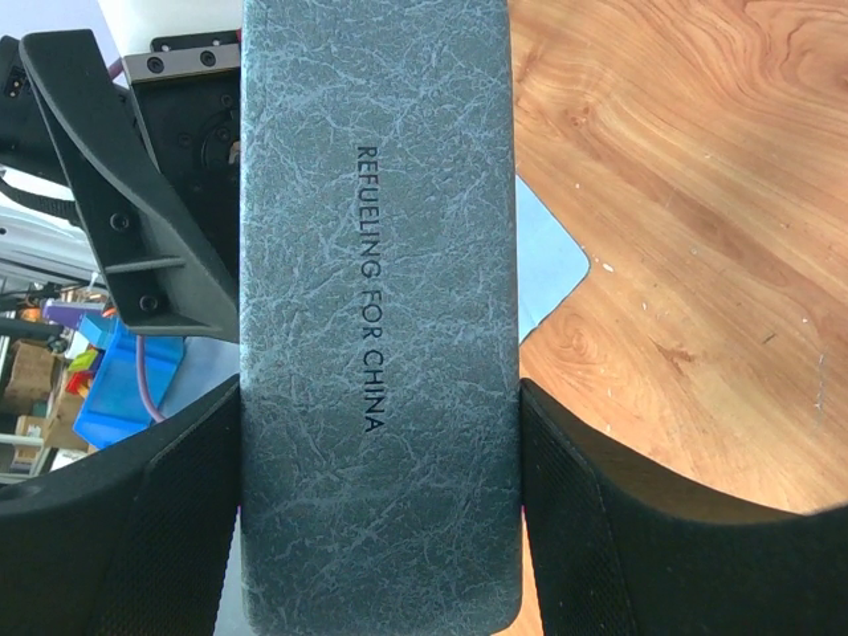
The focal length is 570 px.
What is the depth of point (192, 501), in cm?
9.8
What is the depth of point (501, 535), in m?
0.128
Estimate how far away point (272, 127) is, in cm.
13.1
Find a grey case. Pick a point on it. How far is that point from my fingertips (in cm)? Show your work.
Where the fingertips would meet: at (385, 390), depth ≈ 14.9 cm
Grey case: at (383, 520), depth ≈ 12.6 cm
Forward = object depth − fingertip depth = 12.6 − 14.9 = -2.3 cm
Right of the fingertips ≈ 0.0 cm
Down from the fingertips ≈ 2.6 cm
Distance = √(forward² + right² + down²) = √((-2.3)² + 0.0² + 2.6²) = 3.5 cm
